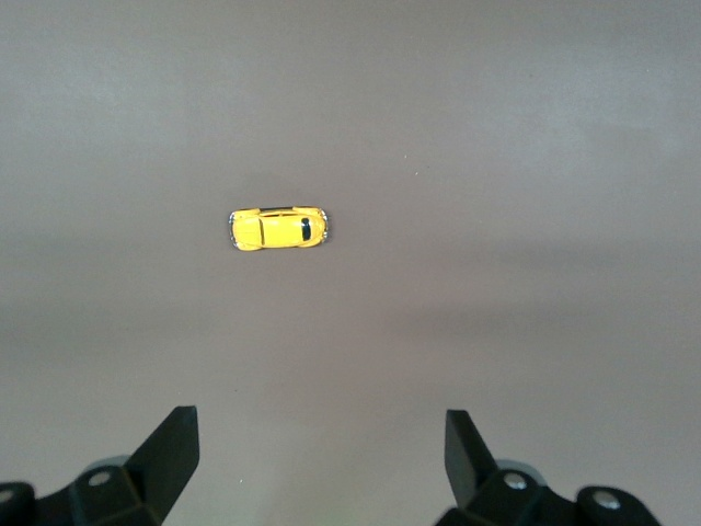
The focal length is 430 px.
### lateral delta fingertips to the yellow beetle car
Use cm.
6 to the left

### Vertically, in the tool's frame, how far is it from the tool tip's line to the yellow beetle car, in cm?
7 up

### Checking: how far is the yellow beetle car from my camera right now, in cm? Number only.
47

